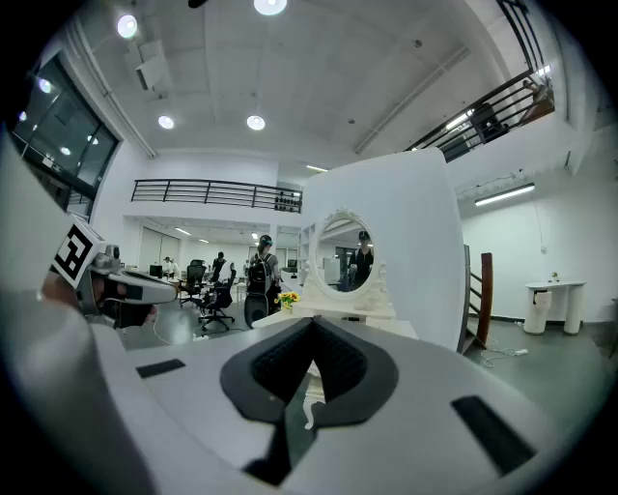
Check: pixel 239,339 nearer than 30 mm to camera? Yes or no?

No.

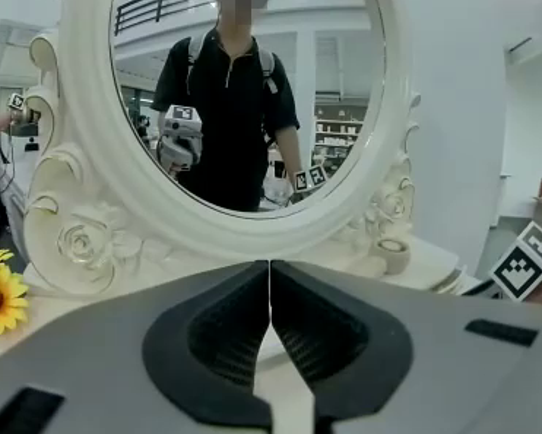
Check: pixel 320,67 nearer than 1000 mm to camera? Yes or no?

No.

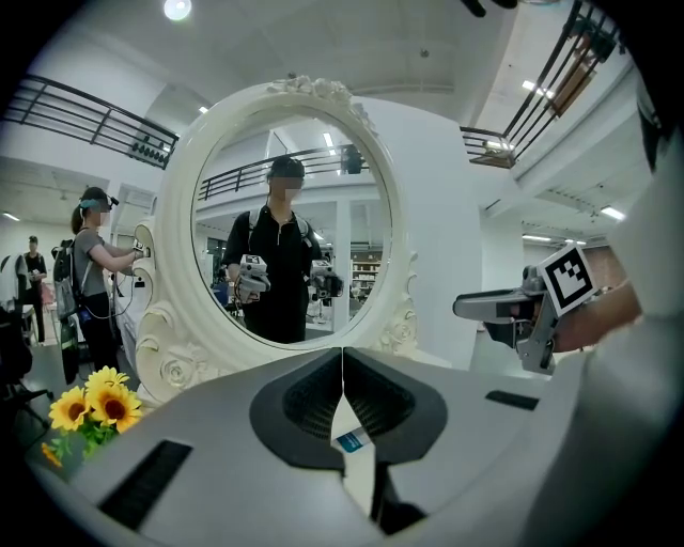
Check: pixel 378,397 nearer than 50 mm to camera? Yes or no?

No.

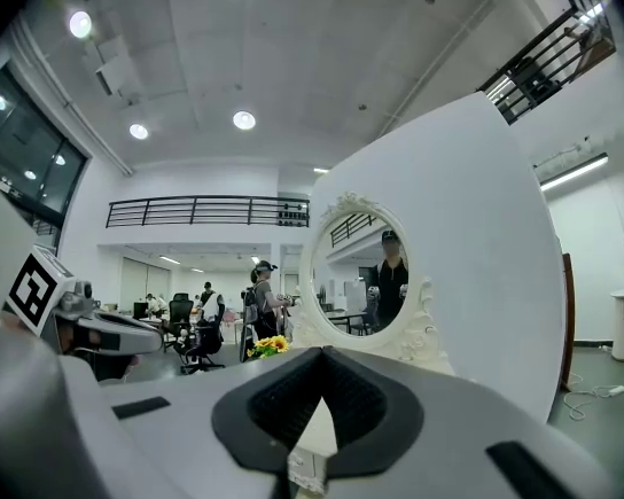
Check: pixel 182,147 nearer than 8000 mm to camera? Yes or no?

Yes.

